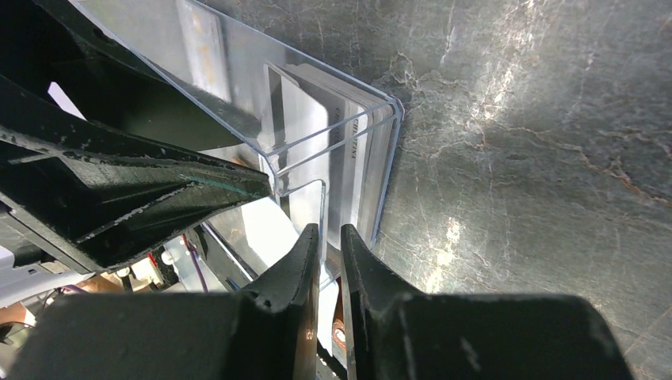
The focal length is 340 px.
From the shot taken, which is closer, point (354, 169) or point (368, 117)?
point (368, 117)

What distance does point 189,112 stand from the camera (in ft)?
0.558

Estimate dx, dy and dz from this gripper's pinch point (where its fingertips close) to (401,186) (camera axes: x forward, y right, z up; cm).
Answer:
(0.4, 3.1, 1.9)

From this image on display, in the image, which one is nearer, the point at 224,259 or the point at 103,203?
the point at 103,203

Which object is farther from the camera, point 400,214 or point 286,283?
point 400,214

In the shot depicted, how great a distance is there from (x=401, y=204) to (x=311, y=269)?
7.6 centimetres

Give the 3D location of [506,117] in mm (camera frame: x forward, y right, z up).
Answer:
(106, 54, 23)

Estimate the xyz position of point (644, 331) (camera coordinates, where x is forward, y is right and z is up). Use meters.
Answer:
(0.103, 0.094, -0.043)

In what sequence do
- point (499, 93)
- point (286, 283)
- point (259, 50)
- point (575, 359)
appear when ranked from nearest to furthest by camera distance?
1. point (575, 359)
2. point (286, 283)
3. point (499, 93)
4. point (259, 50)

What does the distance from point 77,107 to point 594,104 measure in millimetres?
197

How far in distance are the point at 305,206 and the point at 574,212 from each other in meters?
0.139

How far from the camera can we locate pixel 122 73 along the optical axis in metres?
0.148

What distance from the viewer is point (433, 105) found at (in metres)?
0.124

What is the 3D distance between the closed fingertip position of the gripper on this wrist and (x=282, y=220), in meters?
0.121

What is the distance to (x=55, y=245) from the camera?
12.7 cm

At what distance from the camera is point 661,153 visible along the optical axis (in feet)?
0.270

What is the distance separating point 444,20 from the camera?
0.107 m

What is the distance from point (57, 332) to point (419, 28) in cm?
12.0

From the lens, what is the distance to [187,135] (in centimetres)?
18.0

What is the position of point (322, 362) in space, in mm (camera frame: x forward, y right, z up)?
(354, -13, -178)

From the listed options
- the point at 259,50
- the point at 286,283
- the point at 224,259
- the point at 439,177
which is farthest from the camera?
the point at 224,259

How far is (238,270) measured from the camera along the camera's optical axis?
1.463ft

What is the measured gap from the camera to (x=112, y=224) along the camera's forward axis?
0.446 feet

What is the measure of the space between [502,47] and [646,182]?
52 millimetres

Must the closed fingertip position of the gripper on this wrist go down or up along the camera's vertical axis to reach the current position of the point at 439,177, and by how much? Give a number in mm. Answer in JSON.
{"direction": "up", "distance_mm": 23}

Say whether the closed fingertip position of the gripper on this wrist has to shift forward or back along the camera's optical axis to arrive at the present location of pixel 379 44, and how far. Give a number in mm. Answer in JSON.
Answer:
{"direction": "back", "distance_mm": 20}

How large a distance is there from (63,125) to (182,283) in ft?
3.342
